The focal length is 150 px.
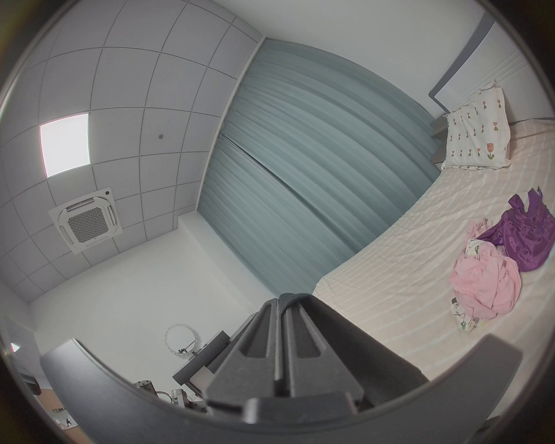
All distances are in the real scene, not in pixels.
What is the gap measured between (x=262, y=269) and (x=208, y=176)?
1.952 meters

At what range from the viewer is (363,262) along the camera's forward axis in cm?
107.4

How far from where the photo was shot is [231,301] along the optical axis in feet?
8.059

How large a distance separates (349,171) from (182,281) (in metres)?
3.041

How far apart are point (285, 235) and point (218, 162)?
1607mm

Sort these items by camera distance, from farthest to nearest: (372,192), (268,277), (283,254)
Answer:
(268,277) > (283,254) > (372,192)

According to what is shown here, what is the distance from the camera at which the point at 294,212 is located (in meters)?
1.884

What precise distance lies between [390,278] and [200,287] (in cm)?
277.2

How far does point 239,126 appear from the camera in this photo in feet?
6.174

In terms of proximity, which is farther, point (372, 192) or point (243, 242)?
point (243, 242)

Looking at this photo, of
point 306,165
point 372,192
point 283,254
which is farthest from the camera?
point 283,254

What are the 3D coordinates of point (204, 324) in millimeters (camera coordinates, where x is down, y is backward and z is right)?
(1665, -2006, -1180)

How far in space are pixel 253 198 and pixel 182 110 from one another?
1.534 meters

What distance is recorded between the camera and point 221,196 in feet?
8.203

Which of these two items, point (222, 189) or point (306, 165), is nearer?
point (306, 165)

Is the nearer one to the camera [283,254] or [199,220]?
[283,254]

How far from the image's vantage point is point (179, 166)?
201.1 cm

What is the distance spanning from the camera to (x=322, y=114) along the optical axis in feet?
4.360

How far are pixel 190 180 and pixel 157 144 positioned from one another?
0.954 m

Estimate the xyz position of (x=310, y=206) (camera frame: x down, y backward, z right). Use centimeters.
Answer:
(-18.6, -174.9, 40.1)

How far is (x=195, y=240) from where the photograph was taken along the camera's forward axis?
2.641 meters

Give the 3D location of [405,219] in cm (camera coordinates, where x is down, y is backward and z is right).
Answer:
(-2.0, -91.7, 97.2)

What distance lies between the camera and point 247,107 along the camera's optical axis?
1.714m
